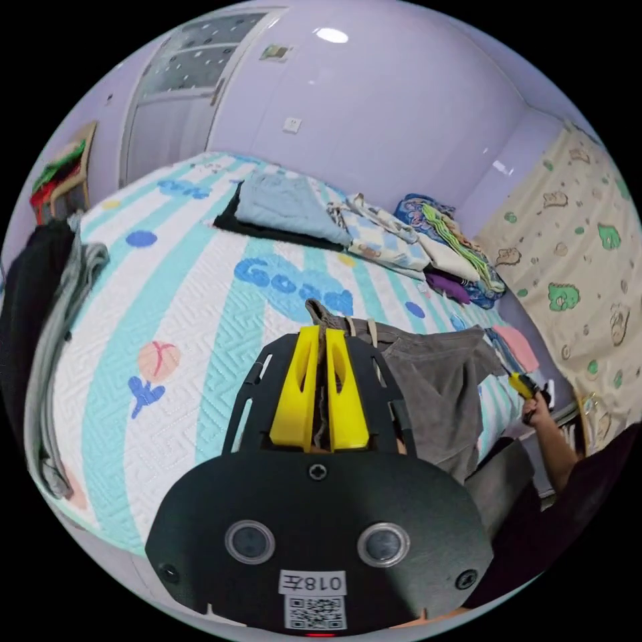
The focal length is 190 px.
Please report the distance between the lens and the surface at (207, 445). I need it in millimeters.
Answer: 169 millimeters
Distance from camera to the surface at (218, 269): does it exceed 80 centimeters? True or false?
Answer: False
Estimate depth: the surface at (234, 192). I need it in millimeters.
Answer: 590 millimeters
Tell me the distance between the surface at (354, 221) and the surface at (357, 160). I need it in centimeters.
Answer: 118.5 centimeters
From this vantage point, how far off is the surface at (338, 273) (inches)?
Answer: 21.4 inches
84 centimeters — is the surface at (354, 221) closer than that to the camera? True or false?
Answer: True
